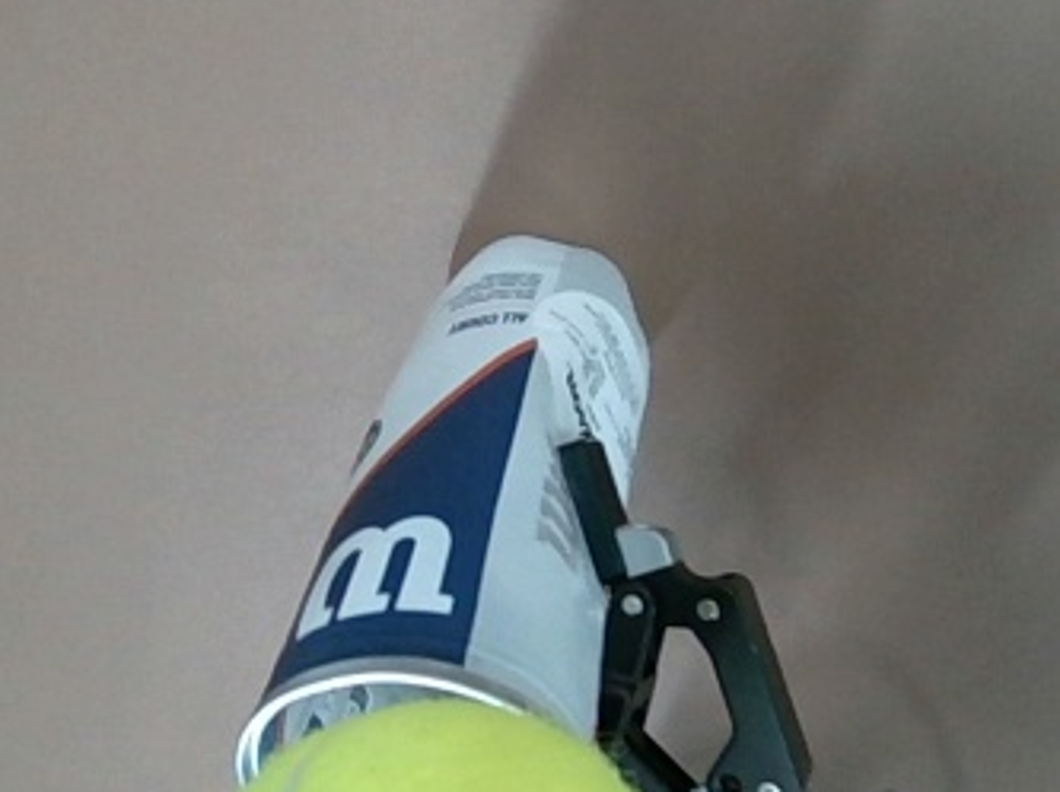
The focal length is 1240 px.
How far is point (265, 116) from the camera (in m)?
0.388
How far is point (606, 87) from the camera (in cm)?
36.7
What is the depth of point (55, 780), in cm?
59.9
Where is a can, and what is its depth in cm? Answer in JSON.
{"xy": [456, 586], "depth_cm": 24.0}
